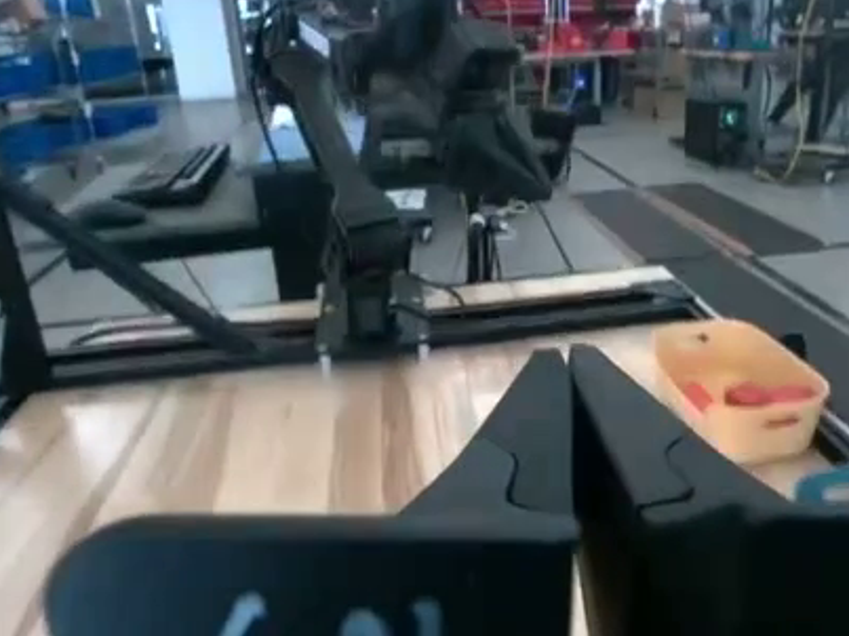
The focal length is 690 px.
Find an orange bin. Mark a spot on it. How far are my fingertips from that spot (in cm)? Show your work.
Where the fingertips would meet: at (560, 381), depth ≈ 10.9 cm
Orange bin: at (761, 386), depth ≈ 62.9 cm
Ahead = object depth − fingertip depth = 62.9 − 10.9 = 52.0 cm
Right of the fingertips ≈ 23.6 cm
Down from the fingertips ≈ 9.4 cm
Straight-line distance = √(ahead² + right² + down²) = √(52.0² + 23.6² + 9.4²) = 57.9 cm
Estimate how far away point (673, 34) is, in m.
4.95
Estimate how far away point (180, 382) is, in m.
0.72
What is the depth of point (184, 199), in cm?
115.8
